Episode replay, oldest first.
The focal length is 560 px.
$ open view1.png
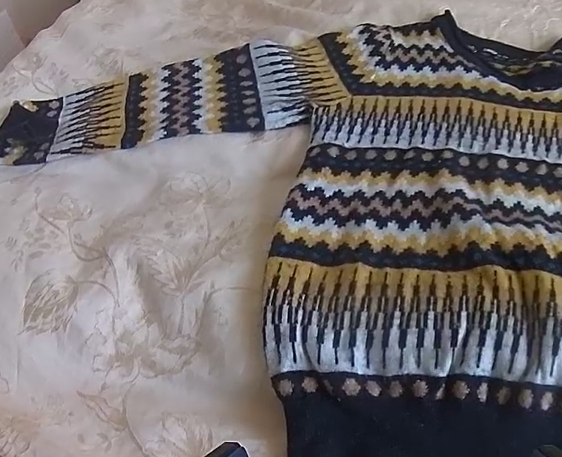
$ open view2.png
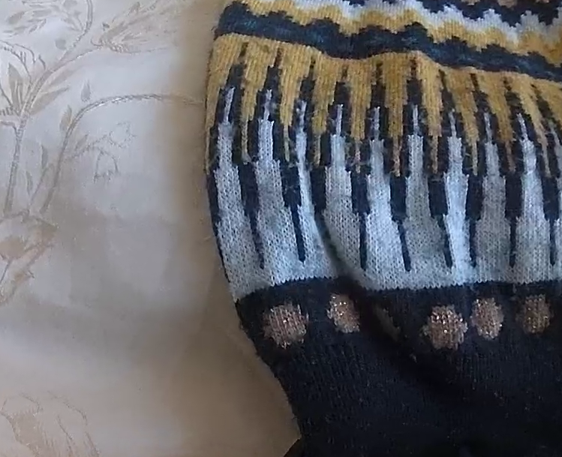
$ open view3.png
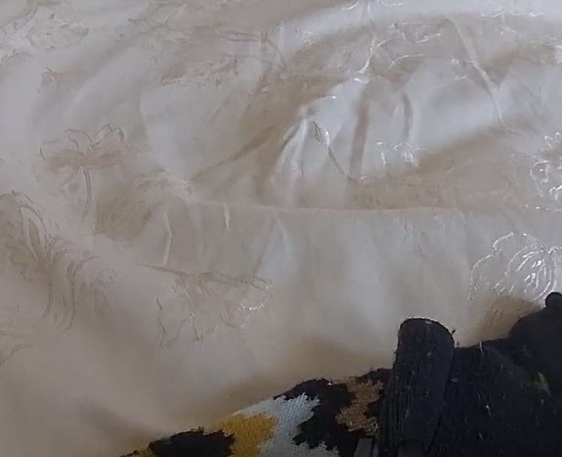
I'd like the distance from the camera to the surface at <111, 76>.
roughly 398 millimeters
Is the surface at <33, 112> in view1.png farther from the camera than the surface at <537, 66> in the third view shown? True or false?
true
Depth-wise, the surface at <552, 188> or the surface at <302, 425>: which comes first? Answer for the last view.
the surface at <302, 425>
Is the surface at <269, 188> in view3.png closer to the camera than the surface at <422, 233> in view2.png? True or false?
false
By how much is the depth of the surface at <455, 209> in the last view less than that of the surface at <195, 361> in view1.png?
152 millimeters
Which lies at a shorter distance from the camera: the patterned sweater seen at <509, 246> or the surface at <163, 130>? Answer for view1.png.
the patterned sweater seen at <509, 246>
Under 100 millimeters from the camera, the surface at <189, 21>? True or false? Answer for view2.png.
false
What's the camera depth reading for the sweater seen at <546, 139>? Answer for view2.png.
roughly 157 millimeters
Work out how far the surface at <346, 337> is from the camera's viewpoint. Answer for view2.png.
roughly 134 millimeters
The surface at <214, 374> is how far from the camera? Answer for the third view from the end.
roughly 387 millimeters
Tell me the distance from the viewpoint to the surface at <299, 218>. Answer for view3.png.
roughly 239 millimeters
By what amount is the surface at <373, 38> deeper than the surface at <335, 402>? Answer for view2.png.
roughly 61 millimeters
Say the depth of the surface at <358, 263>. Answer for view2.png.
roughly 138 millimeters
